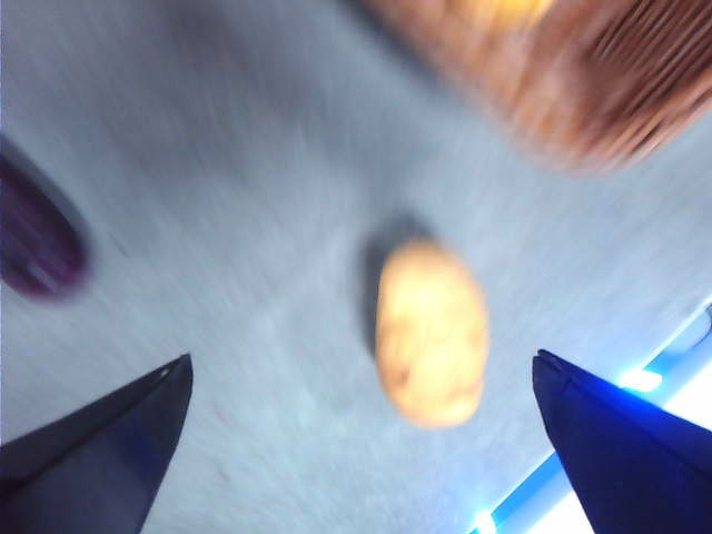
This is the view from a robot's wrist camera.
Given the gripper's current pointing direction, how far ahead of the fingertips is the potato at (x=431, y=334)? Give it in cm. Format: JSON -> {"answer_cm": 9.6}
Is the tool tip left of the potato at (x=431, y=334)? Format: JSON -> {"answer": true}
